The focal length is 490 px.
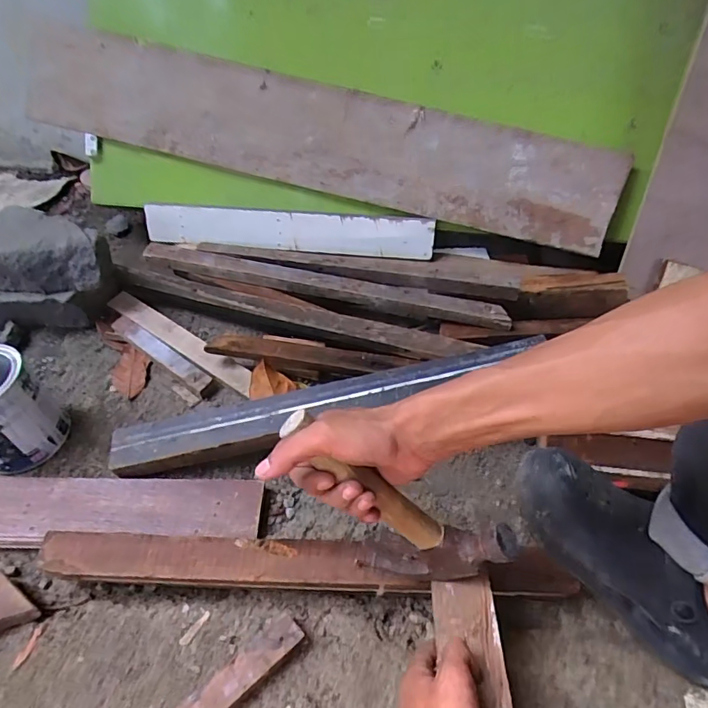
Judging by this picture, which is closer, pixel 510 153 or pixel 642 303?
pixel 642 303

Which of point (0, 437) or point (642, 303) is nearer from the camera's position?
point (642, 303)

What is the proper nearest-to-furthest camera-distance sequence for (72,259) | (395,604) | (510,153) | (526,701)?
(526,701) → (395,604) → (72,259) → (510,153)

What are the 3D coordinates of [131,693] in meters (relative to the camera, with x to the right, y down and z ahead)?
(-0.212, 0.324, 0.466)

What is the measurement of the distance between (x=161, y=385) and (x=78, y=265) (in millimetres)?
215

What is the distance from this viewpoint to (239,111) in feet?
2.672

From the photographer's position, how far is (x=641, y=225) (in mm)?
771

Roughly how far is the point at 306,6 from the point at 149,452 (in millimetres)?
731

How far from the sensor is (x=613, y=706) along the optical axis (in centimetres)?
46.1

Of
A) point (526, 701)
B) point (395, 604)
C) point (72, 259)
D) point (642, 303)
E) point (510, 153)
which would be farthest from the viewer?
point (510, 153)

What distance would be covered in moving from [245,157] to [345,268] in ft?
0.922

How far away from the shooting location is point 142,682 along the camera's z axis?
473 millimetres

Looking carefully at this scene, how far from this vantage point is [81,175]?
1.048 meters

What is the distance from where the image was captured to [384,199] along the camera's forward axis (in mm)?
804

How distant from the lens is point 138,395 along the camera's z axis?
696 mm

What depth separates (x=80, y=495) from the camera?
585 millimetres

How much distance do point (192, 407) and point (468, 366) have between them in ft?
1.258

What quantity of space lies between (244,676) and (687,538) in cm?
41.4

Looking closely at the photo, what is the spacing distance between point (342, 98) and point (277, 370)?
43.5 centimetres

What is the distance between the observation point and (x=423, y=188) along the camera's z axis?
0.814m

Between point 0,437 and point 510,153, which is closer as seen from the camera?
point 0,437

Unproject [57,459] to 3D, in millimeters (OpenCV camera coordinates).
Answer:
(-383, 137, 633)

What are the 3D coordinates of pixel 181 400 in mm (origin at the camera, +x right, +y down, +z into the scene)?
(-245, 67, 697)
